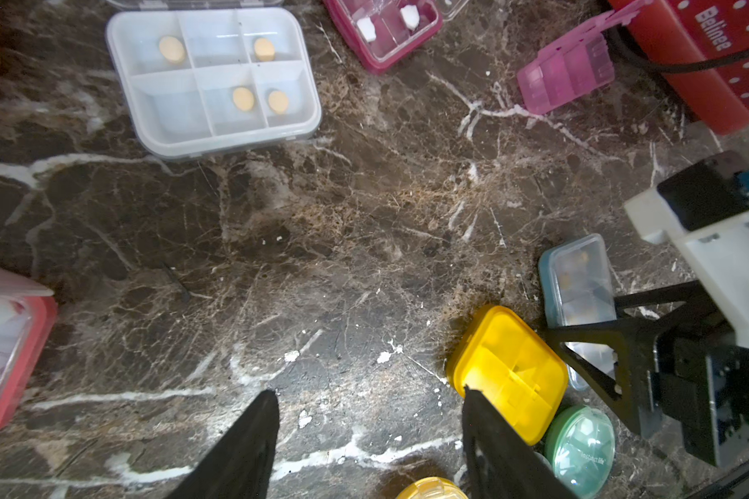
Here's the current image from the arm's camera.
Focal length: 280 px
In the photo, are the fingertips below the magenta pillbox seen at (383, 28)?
Yes

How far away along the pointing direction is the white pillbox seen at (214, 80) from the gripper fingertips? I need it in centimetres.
10.8

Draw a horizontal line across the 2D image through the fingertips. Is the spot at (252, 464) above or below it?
Below

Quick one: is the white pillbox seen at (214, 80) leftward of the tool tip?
Yes

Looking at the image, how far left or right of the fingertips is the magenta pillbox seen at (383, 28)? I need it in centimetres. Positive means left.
-1.0

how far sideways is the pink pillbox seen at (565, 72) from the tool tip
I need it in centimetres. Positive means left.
-15.8

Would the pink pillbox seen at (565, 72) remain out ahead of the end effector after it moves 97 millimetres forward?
Yes

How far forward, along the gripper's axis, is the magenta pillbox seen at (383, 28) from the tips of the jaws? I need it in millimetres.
168

